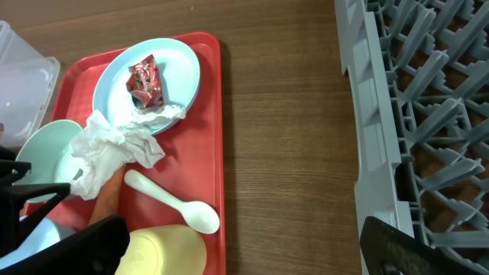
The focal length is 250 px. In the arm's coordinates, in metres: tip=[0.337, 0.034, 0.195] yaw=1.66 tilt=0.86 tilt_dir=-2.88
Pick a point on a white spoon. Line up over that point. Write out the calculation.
White spoon: pixel (201, 217)
Where the gripper would land: (277, 239)
Offset right in the image ≈ -0.087 m
Offset up in the image ≈ 0.024 m
Image right, in the arm's axes = (cos(yaw), sin(yaw)) = (cos(1.66), sin(1.66)) = (-0.089, 0.996)
Image up, in the arm's axes = (-sin(yaw), cos(yaw)) = (-0.996, -0.089)
Move = offset right × image right + offset up × image up = -0.087 × (-0.089, 0.996) + 0.024 × (-0.996, -0.089) = (-0.016, -0.089) m
Target = tip + move = (0.337, 0.034) + (-0.016, -0.089) = (0.321, -0.055) m
Distance to move = √((-0.016)² + (-0.089)²) = 0.090 m
Lined up before moving (within 0.02 m)? 0.090 ≥ 0.02, so no
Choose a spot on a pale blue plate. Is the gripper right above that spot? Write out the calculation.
Pale blue plate: pixel (176, 57)
Where the gripper would land: (277, 239)
Offset right in the image ≈ -0.151 m
Offset up in the image ≈ 0.276 m
Image right, in the arm's axes = (cos(yaw), sin(yaw)) = (cos(1.66), sin(1.66)) = (-0.089, 0.996)
Image up, in the arm's axes = (-sin(yaw), cos(yaw)) = (-0.996, -0.089)
Move = offset right × image right + offset up × image up = -0.151 × (-0.089, 0.996) + 0.276 × (-0.996, -0.089) = (-0.261, -0.175) m
Target = tip + move = (0.337, 0.034) + (-0.261, -0.175) = (0.076, -0.141) m
Distance to move = √((-0.261)² + (-0.175)²) = 0.314 m
Lined up (within 0.02 m)? 0.314 ≥ 0.02, so no
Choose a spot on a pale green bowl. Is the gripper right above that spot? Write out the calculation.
Pale green bowl: pixel (46, 149)
Where the gripper would land: (277, 239)
Offset right in the image ≈ -0.337 m
Offset up in the image ≈ 0.123 m
Image right, in the arm's axes = (cos(yaw), sin(yaw)) = (cos(1.66), sin(1.66)) = (-0.089, 0.996)
Image up, in the arm's axes = (-sin(yaw), cos(yaw)) = (-0.996, -0.089)
Move = offset right × image right + offset up × image up = -0.337 × (-0.089, 0.996) + 0.123 × (-0.996, -0.089) = (-0.093, -0.347) m
Target = tip + move = (0.337, 0.034) + (-0.093, -0.347) = (0.244, -0.313) m
Distance to move = √((-0.093)² + (-0.347)²) = 0.359 m
Lined up (within 0.02 m)? 0.359 ≥ 0.02, so no
